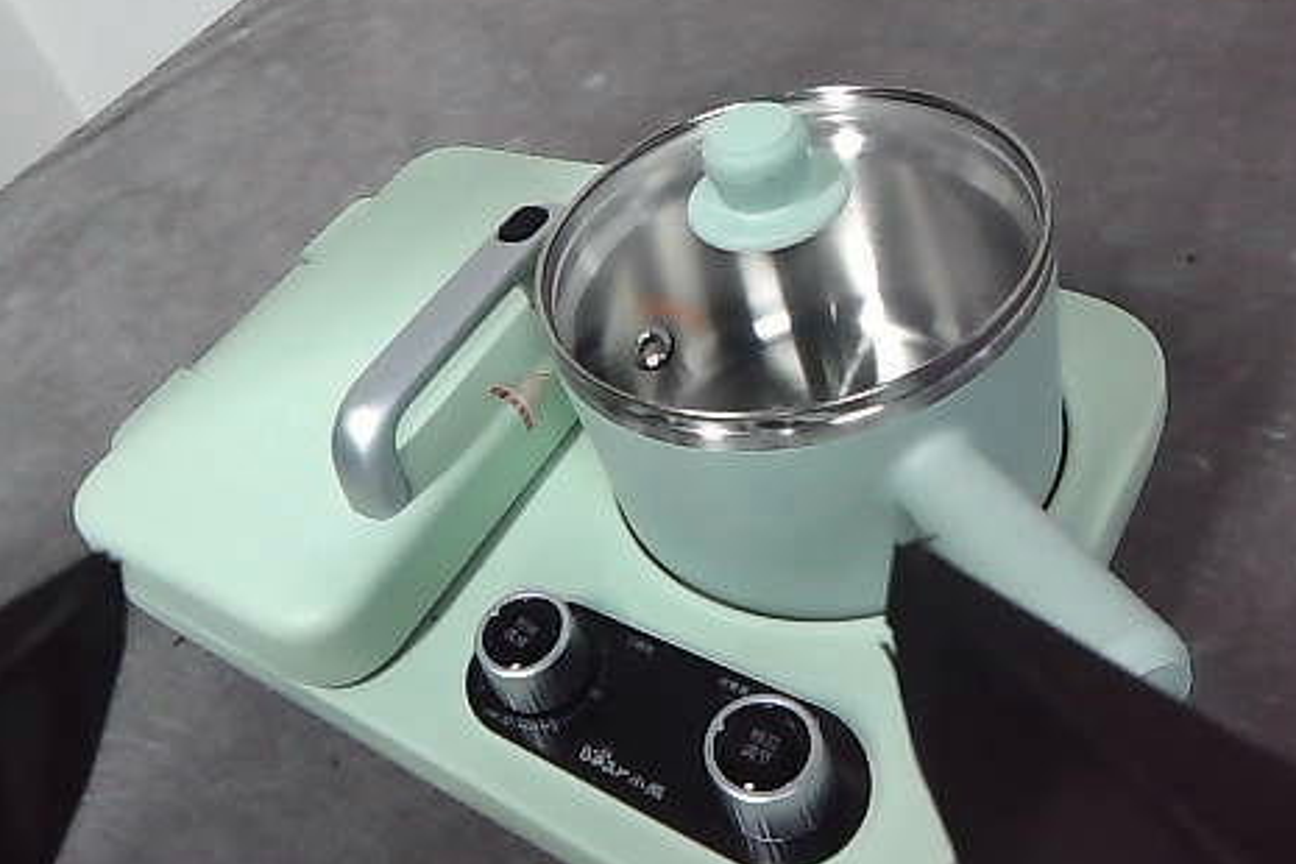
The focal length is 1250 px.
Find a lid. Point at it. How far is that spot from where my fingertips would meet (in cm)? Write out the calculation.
Where the fingertips would meet: at (514, 590), depth ≈ 12.3 cm
Lid: at (806, 263), depth ≈ 36.6 cm
Forward = object depth - fingertip depth = 36.6 - 12.3 = 24.3 cm
Right of the fingertips ≈ 8.7 cm
Down from the fingertips ≈ -3.7 cm
Distance = sqrt(forward^2 + right^2 + down^2) = sqrt(24.3^2 + 8.7^2 + (-3.7)^2) = 26.1 cm
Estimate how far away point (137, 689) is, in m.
0.53
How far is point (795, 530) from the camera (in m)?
0.36
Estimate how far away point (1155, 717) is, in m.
0.09
